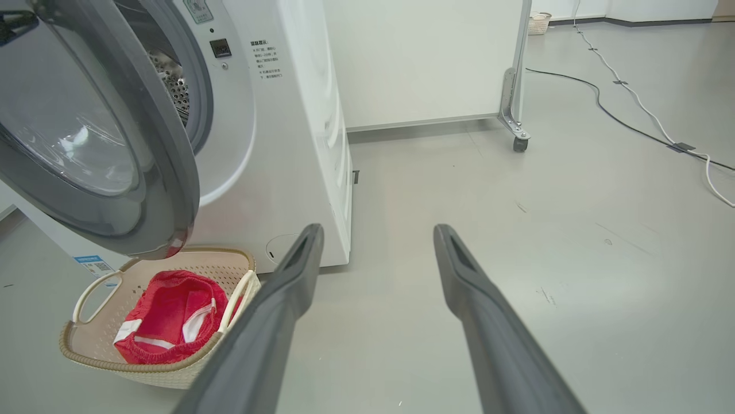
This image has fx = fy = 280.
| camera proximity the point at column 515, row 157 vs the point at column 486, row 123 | point at column 515, row 157 |
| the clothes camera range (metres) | 0.433 |
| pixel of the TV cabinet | no TV cabinet in view |
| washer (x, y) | column 298, row 115 |
